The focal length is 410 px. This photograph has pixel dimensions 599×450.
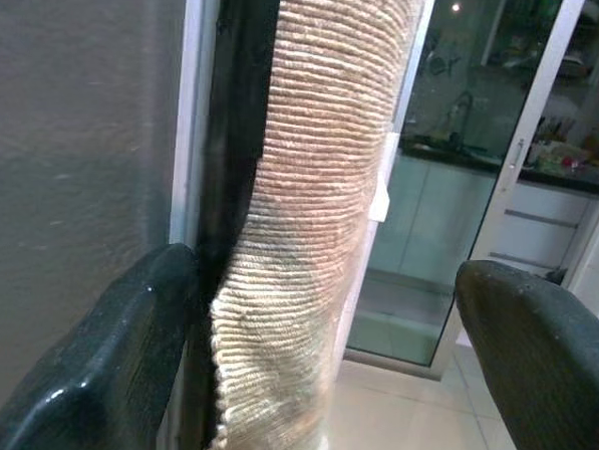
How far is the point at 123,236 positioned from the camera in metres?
0.098

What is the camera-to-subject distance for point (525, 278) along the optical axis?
0.080 metres

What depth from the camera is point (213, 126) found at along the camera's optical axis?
84mm

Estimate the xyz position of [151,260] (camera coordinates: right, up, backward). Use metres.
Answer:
(-0.030, -0.007, -0.082)

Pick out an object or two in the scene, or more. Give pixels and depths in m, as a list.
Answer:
- cloth (316, 188): 0.091 m

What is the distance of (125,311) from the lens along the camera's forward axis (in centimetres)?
6.7

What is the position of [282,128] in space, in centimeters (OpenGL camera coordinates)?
(-0.3, 1.9, -8.1)

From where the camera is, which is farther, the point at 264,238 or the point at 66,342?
the point at 264,238

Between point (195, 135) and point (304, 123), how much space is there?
2.3 centimetres

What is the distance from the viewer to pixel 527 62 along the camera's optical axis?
108.9 cm

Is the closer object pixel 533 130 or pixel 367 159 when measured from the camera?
pixel 367 159

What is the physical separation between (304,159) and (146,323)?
0.144 feet

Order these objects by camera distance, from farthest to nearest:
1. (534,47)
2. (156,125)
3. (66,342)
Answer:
(534,47)
(156,125)
(66,342)

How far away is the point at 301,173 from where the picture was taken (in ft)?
0.283

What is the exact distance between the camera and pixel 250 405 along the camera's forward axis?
0.096 meters

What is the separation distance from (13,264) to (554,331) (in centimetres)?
11.9

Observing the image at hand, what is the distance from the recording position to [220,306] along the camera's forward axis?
0.090 m

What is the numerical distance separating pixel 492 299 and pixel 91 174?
0.299 ft
